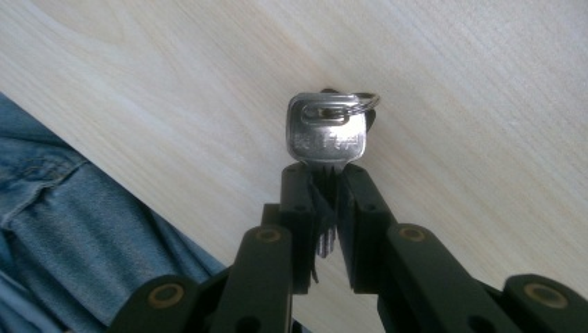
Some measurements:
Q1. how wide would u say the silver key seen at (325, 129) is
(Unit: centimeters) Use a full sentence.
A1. For the silver key seen at (325, 129), the width is 1.9 cm.

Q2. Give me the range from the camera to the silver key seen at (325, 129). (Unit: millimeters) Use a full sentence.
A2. From where the picture was taken, the silver key seen at (325, 129) is about 75 mm away.

